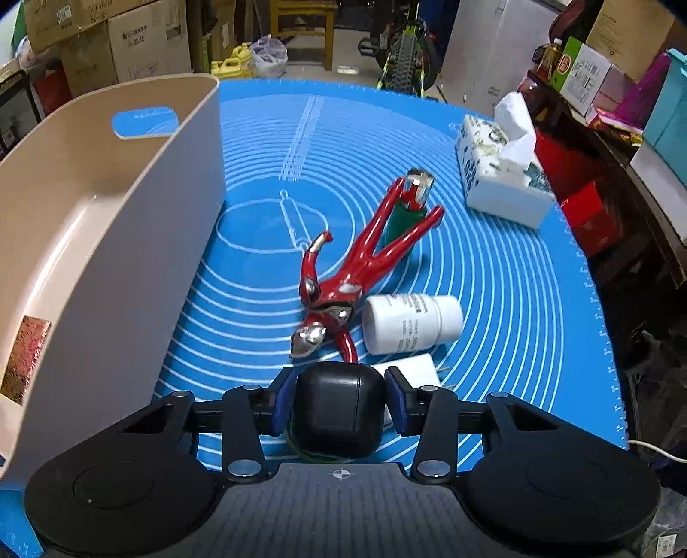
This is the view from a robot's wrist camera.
> How far away does point (569,345) sit from the point where this was shot?
23.1 centimetres
> Could you check which is nearer to the camera, point (213,203) or point (286,211)?
point (213,203)
> How long would a straight line from point (262,231) to point (569,345) be?
28.5 centimetres
> the depth at point (470,100)?
115.3 centimetres
> distance camera point (190,165)
16.4 centimetres
> Who is nearer to the camera, point (154,115) or point (262,231)?
point (262,231)
> what's the real distance point (213,203) to point (190,165)
6.3 centimetres
